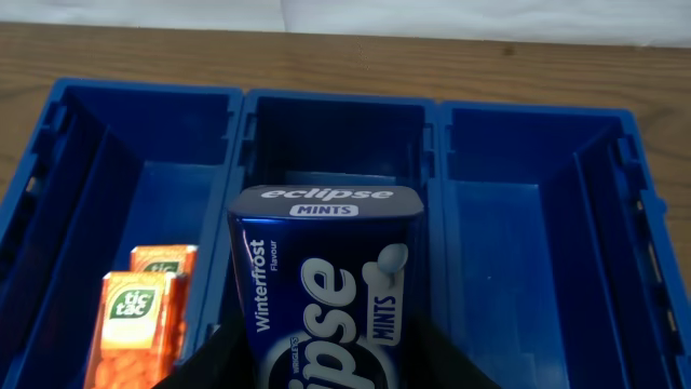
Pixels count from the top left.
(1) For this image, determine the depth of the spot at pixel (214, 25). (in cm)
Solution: 30 cm.
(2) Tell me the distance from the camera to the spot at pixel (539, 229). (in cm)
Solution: 24 cm.
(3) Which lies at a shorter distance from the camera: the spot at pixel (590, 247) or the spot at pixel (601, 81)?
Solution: The spot at pixel (590, 247).
